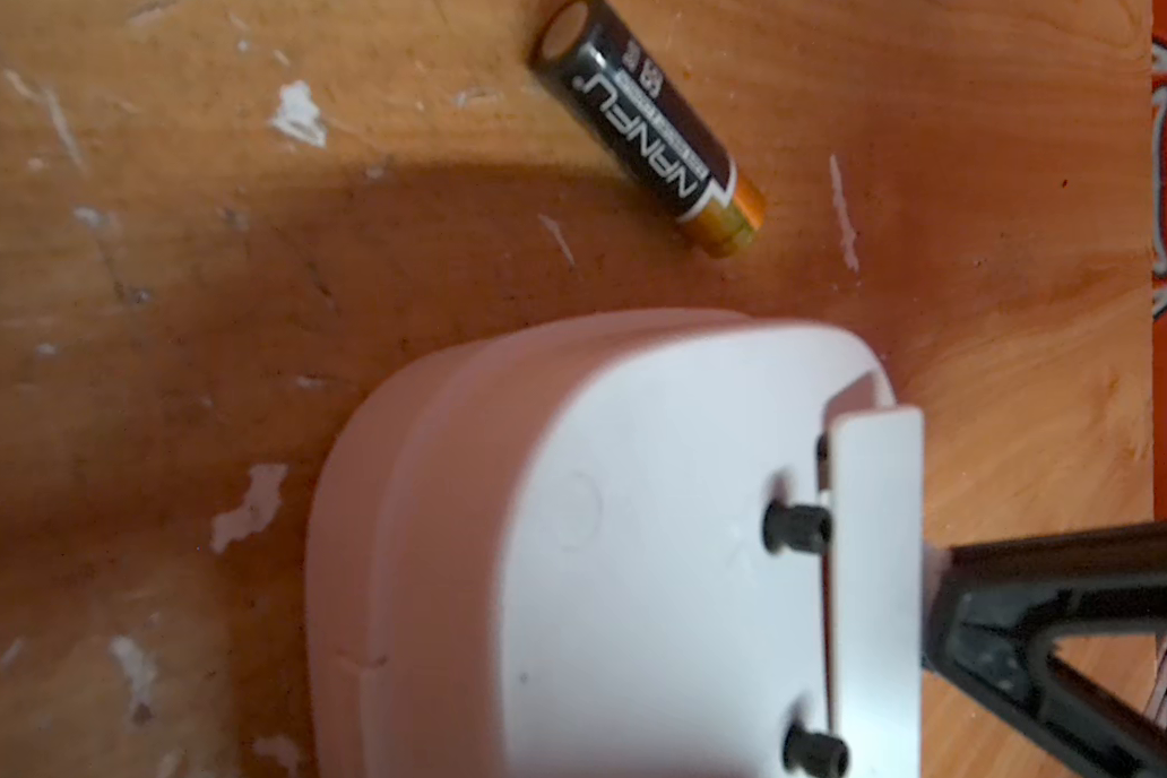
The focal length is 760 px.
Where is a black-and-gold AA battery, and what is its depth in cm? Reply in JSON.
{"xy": [598, 70], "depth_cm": 11.1}
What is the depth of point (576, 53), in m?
0.109
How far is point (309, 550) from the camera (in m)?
0.093
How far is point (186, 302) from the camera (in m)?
0.084
